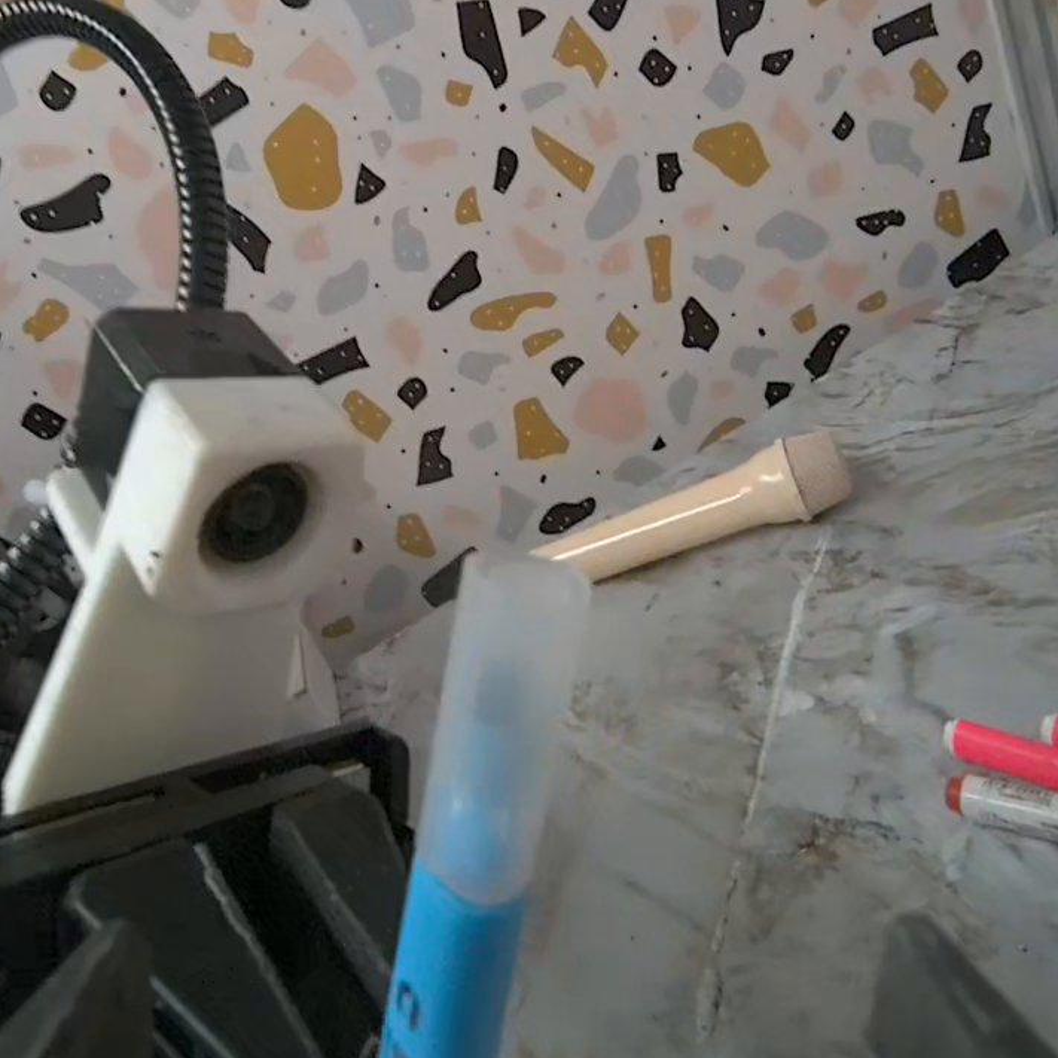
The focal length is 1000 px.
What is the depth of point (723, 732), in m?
0.506
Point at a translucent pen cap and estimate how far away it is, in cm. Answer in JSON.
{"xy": [521, 603], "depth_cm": 11.2}
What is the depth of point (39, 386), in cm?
69.0
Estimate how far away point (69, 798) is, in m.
0.171
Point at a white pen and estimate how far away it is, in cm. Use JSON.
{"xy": [1017, 807], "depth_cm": 39.0}
